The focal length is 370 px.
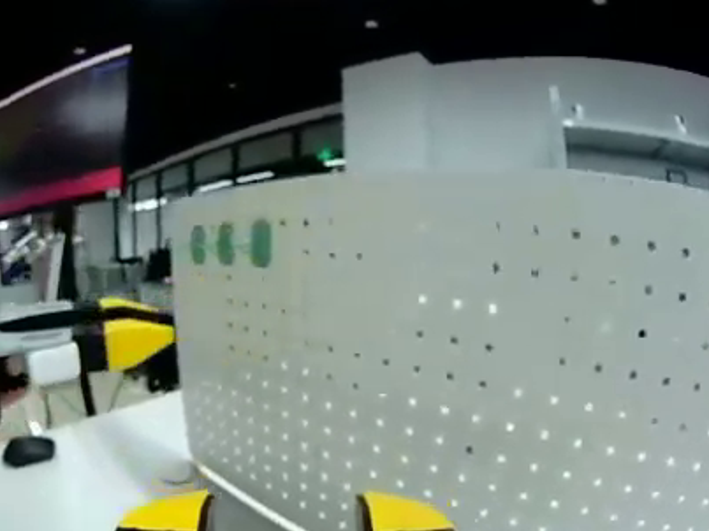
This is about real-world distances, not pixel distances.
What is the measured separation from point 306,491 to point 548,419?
244 mm

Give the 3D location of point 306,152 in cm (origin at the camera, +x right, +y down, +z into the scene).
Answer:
(-50.0, -130.6, 410.7)

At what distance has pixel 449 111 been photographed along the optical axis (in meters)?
2.73

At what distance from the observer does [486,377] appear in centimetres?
22.9

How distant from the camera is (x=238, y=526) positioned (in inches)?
12.93

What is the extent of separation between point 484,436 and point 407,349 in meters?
0.09

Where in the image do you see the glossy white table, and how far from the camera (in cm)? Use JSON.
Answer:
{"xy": [67, 503], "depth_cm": 28.9}

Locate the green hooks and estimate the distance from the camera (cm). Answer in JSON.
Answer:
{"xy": [227, 245], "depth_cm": 35.8}

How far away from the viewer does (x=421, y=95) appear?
2.66 meters

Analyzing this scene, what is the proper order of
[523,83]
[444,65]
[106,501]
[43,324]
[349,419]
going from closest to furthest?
[43,324]
[349,419]
[106,501]
[523,83]
[444,65]

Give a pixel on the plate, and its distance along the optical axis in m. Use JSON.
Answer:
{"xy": [560, 415], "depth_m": 0.200}

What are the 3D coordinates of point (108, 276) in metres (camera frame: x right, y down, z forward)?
(-3.101, 0.056, 3.997)

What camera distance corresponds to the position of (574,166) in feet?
7.18

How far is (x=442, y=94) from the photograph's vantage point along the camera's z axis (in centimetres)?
273.9

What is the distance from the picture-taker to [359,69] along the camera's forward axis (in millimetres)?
2903

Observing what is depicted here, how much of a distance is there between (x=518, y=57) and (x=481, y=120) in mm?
651

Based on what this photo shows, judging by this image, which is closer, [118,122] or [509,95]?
[118,122]

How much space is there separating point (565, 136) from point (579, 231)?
218.3 cm

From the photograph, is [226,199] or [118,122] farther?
[118,122]

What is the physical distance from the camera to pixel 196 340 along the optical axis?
40.2cm
